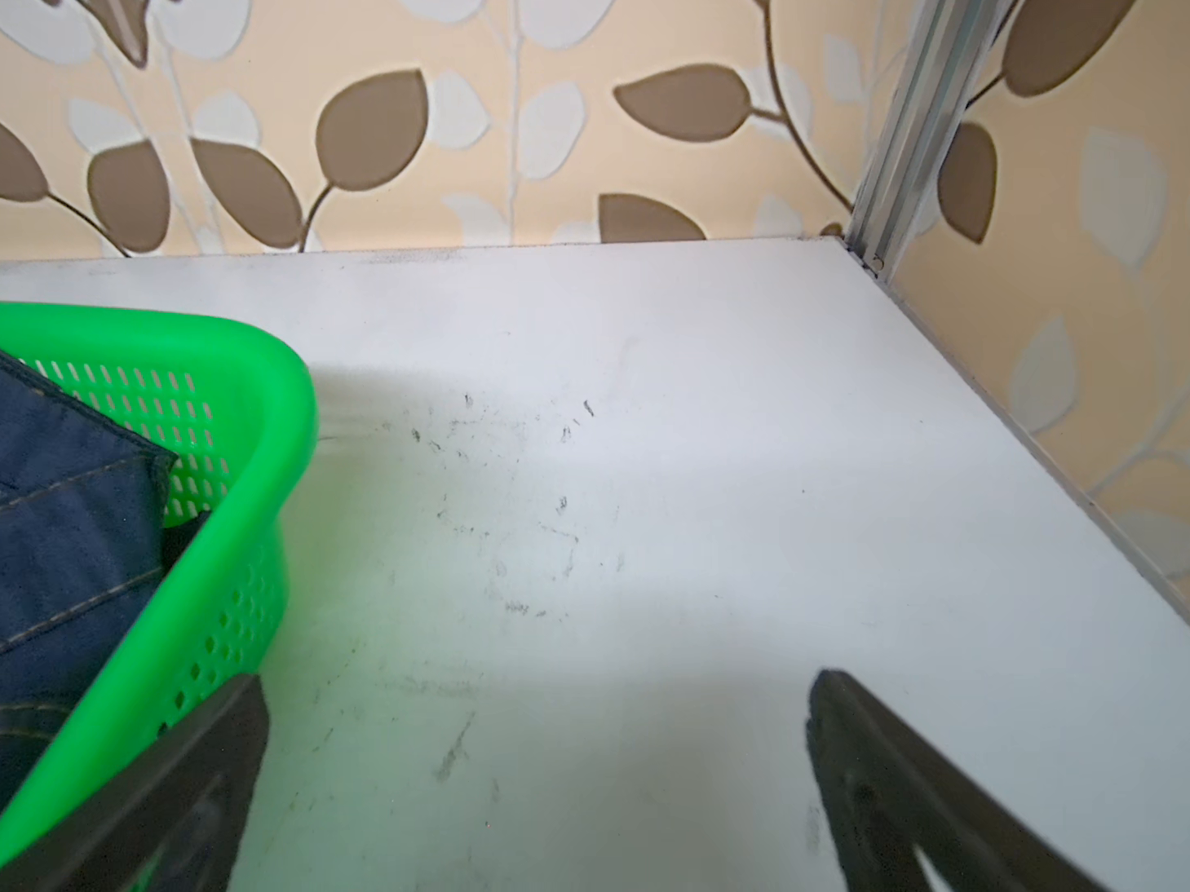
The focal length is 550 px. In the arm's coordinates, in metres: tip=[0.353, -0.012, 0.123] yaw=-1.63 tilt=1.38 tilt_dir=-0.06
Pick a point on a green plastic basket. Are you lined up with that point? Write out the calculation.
Green plastic basket: pixel (205, 383)
Spot straight below the gripper: (531, 890)
Offset right in the image: about -0.124 m
Offset up in the image: about 0.124 m
Image right, in the arm's axes = (cos(yaw), sin(yaw)) = (cos(-1.63), sin(-1.63)) = (-0.059, -0.998)
Image up, in the arm's axes = (-sin(yaw), cos(yaw)) = (0.998, -0.059)
Move = offset right * image right + offset up * image up = -0.124 * (-0.059, -0.998) + 0.124 * (0.998, -0.059) = (0.131, 0.116) m
Goal = tip + move = (0.353, -0.012) + (0.131, 0.116) = (0.484, 0.104) m
Distance to move = sqrt(0.131^2 + 0.116^2) = 0.175 m
Lined up (within 0.02 m)? 0.175 >= 0.02, so no
